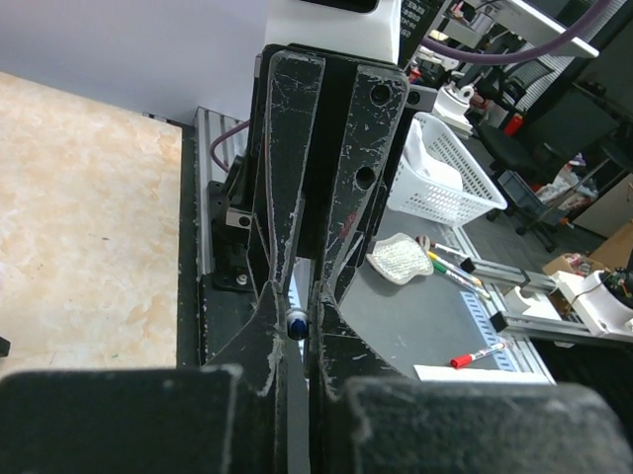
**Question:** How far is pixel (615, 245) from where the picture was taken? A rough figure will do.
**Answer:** 130 in

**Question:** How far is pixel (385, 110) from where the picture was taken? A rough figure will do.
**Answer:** 7 in

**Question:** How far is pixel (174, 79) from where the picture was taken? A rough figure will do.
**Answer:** 28 in

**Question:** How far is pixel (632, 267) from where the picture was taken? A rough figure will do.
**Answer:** 33 in

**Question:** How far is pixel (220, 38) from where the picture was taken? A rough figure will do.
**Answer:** 27 in

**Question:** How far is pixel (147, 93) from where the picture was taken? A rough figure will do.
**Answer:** 28 in

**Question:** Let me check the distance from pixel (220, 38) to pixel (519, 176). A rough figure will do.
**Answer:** 136 in

